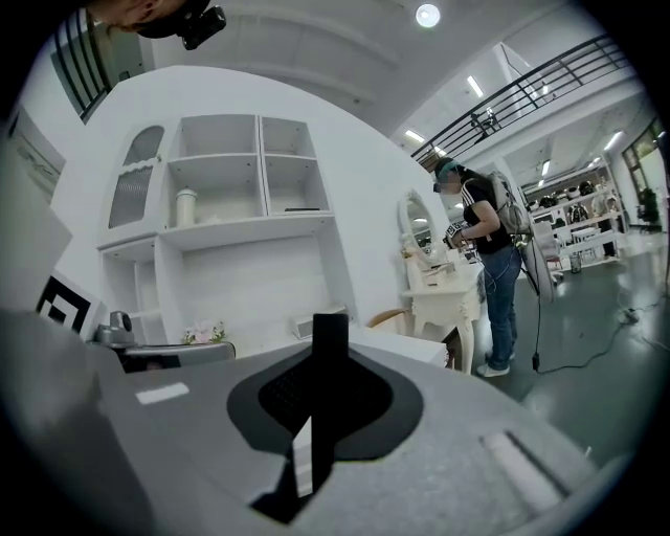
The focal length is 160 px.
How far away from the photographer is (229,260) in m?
0.67

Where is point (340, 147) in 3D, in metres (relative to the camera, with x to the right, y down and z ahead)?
(0.062, -0.956, 1.115)

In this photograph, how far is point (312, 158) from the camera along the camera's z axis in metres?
0.69

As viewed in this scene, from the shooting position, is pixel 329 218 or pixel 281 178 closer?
pixel 329 218

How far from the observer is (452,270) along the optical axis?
1.25 meters

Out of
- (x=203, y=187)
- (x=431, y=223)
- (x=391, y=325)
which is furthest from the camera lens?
(x=431, y=223)

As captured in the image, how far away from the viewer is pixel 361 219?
3.487 ft

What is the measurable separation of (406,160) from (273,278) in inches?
77.84

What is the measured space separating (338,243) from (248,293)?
0.48 metres

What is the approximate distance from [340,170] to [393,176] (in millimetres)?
626

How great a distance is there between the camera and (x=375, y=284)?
101.7cm

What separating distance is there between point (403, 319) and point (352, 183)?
41.99 inches

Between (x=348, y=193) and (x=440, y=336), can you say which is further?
(x=440, y=336)

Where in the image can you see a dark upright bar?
(330, 350)

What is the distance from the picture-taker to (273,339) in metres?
0.69

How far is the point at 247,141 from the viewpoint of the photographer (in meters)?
0.72

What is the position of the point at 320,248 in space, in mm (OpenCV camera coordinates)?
(-67, -88, 859)

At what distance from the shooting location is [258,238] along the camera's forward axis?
2.351 feet
